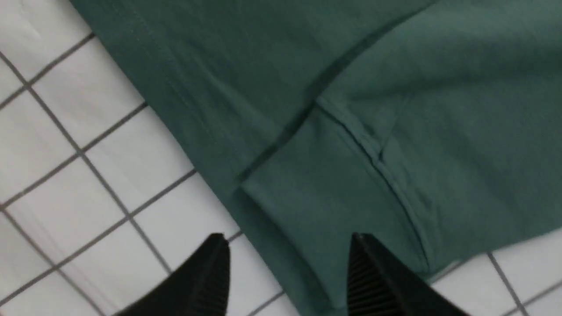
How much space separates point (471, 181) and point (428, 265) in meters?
0.051

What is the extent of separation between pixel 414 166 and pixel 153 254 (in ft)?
0.476

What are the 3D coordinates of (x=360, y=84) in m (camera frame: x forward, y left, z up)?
(0.199, -0.039, 0.039)

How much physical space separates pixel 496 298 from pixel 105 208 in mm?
217

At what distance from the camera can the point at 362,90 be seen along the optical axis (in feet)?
0.656

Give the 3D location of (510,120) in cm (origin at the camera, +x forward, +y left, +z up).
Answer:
(20.3, -11.6, 2.2)

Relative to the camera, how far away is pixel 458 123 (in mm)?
203

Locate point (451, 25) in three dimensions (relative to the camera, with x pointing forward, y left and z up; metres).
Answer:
(0.195, -0.082, 0.067)

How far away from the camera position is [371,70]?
19.7cm

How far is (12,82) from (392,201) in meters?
0.198

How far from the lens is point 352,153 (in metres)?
0.206

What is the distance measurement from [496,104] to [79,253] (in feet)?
0.752

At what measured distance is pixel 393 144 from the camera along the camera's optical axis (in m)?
0.206

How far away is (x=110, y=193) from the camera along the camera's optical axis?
8.01 inches

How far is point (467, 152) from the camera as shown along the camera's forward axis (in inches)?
8.11

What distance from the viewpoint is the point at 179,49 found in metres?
0.191

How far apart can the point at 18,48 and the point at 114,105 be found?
0.051 m

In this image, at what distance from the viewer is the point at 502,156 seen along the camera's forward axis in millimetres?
206
